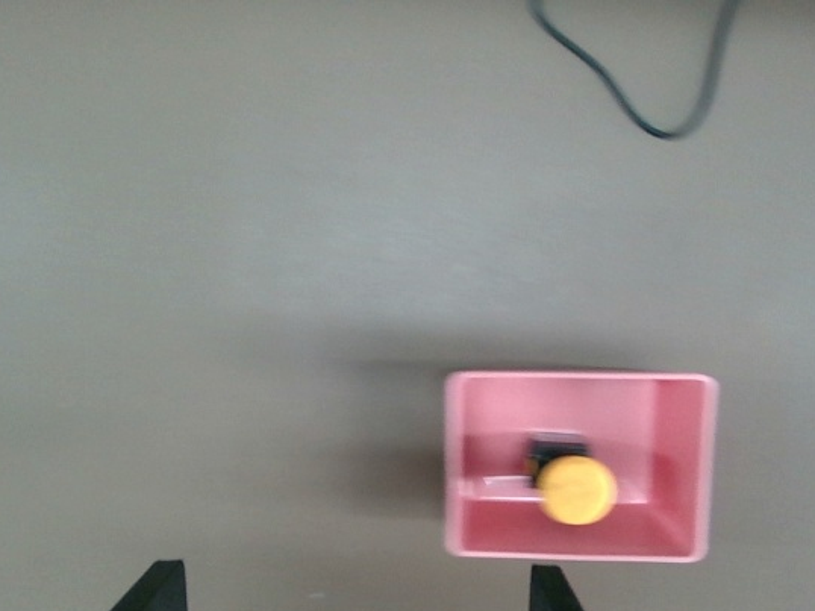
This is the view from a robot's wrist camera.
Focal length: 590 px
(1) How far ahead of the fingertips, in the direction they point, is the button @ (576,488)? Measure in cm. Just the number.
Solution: 15.9
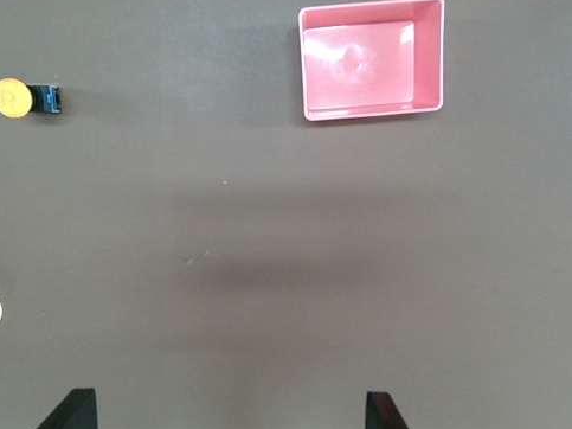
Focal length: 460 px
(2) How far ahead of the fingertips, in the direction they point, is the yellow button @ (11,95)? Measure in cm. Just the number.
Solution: 32.1
